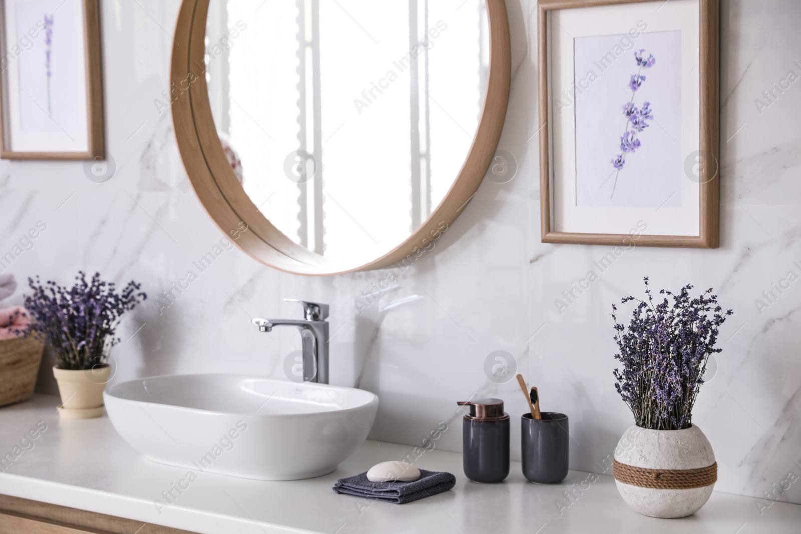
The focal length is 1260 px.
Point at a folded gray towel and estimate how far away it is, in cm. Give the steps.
Location: (397, 488)
Opposite edges: (333, 488), (455, 484)
Size in pixels = sqrt((455 - 333)**2 + (488 - 484)**2) = 122 px
True size ~ 18.0 cm
Depth = focal length * true size / size in pixels = 1260 * 18.0 / 122 = 185.9 cm
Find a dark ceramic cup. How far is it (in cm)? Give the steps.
Location: (544, 447)
Opposite edges: (544, 412), (545, 483)
Size in pixels = sqrt((545 - 544)**2 + (483 - 412)**2) = 71 px
True size ~ 10.8 cm
Depth = focal length * true size / size in pixels = 1260 * 10.8 / 71 = 191.7 cm
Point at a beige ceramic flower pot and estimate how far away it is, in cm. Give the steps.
Location: (665, 471)
Opposite edges: (614, 464), (717, 477)
Size in pixels = sqrt((717 - 614)**2 + (477 - 464)**2) = 104 px
True size ~ 14.4 cm
Depth = focal length * true size / size in pixels = 1260 * 14.4 / 104 = 174.5 cm
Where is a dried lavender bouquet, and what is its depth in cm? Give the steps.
Location: (667, 355)
Opposite edges: (646, 427), (686, 286)
Size in pixels = sqrt((686 - 646)**2 + (427 - 286)**2) = 147 px
True size ~ 20.6 cm
Depth = focal length * true size / size in pixels = 1260 * 20.6 / 147 = 176.6 cm
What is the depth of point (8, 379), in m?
2.403
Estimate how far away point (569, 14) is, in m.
1.920
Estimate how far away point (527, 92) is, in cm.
197.8
